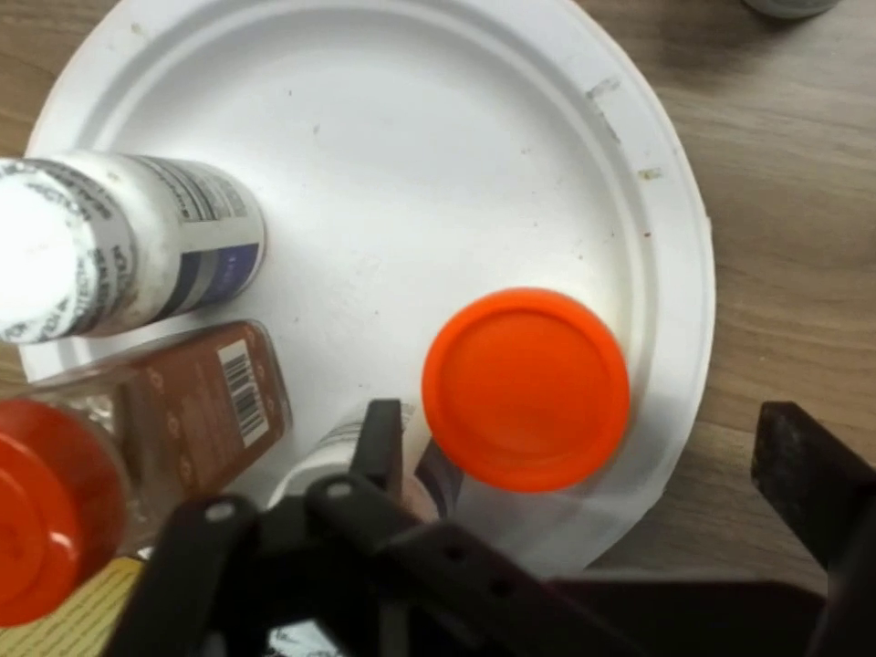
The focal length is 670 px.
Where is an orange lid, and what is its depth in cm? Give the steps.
Location: (526, 384)
Endpoints: (422, 390), (629, 390)
Apparent size = 629 - 422 = 207 px
True size ≈ 5.0 cm
Distance from the camera = focal length * true size / apparent size = 670 * 5.0 / 207 = 16.2 cm
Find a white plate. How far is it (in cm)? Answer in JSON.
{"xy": [441, 130], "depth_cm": 20.6}
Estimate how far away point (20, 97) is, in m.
0.224
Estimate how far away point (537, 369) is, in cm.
16.4
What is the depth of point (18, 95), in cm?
22.3
